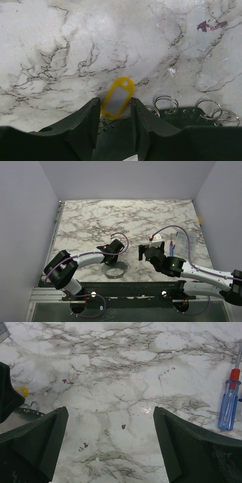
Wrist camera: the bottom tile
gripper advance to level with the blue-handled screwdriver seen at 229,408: 7.5 centimeters
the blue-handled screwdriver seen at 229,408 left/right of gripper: Right
